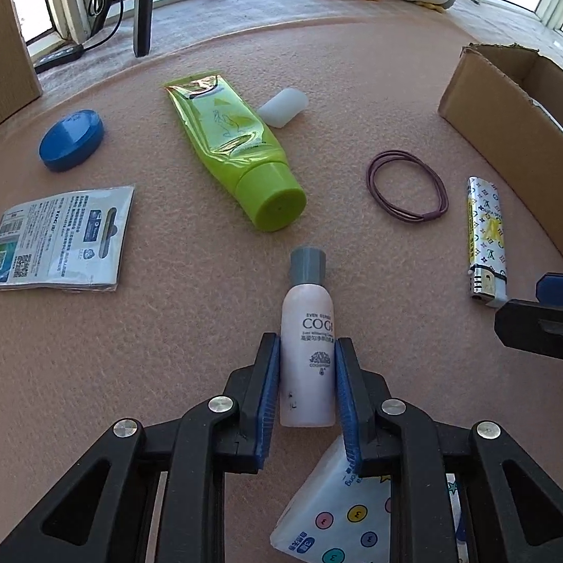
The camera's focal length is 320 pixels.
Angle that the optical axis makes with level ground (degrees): 68 degrees
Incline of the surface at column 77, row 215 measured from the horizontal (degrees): 6 degrees
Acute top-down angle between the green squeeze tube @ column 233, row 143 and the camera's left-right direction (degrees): 62 degrees
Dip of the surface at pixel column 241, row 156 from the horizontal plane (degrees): 17 degrees
